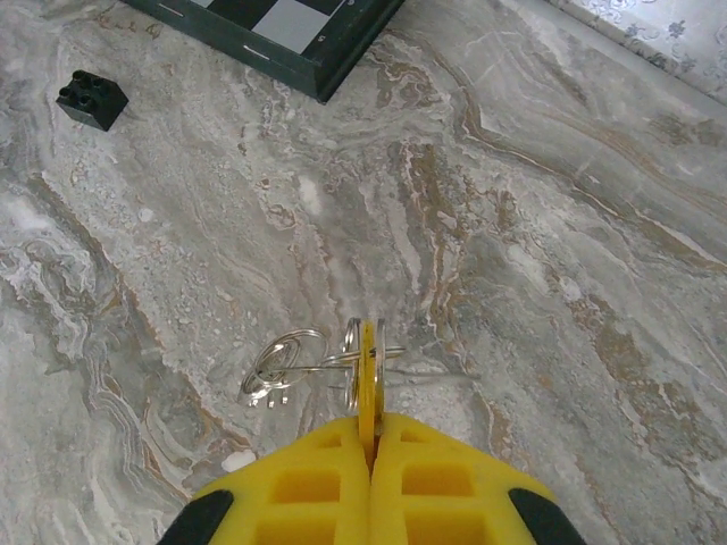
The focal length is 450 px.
**Work out how far the spot at (586,312) is from the camera's viewpoint.**
Approximately 28.8 centimeters

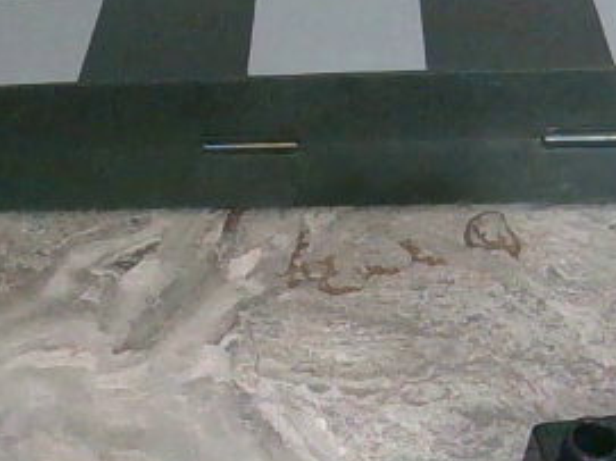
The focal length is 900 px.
**Work out how far the spot at (376,382) is from the camera's viewpoint.**
Approximately 19.3 centimeters

